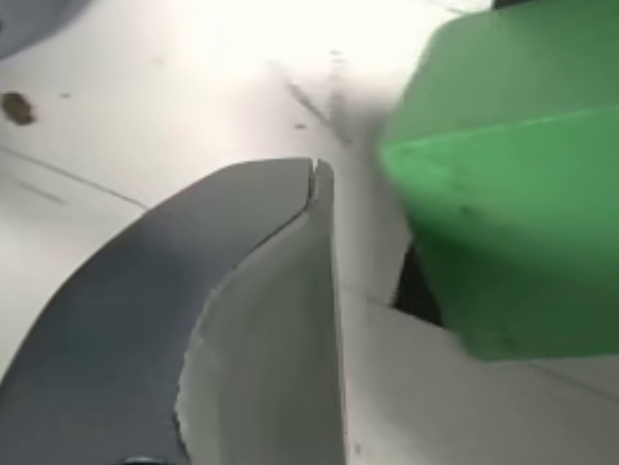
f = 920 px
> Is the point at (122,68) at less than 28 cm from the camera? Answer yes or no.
Yes.
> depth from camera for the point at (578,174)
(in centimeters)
About 11.3 cm.
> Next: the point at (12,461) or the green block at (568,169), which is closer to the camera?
The point at (12,461).
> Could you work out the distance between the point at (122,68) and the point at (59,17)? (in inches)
About 0.7 in.
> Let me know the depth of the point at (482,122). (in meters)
About 0.117 m.
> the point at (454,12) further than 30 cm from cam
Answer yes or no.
No.
